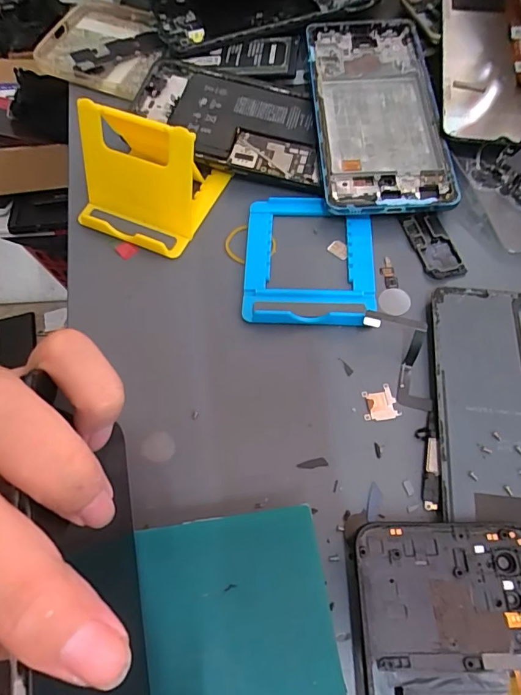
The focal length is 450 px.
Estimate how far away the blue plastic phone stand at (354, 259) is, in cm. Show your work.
Opposite edges: (244, 265), (374, 265)
True size ≈ 7.2 cm
Size in pixels = 374 - 244 = 130 px
Distance = focal length × true size / size in pixels = 450 × 7.2 / 130 = 24.9 cm
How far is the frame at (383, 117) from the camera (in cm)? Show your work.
Opposite edges: (372, 20), (394, 214)
True size ≈ 12.1 cm
Size in pixels = √((394 - 372)² + (214 - 20)²) = 195 px
Distance = focal length × true size / size in pixels = 450 × 12.1 / 195 = 27.9 cm
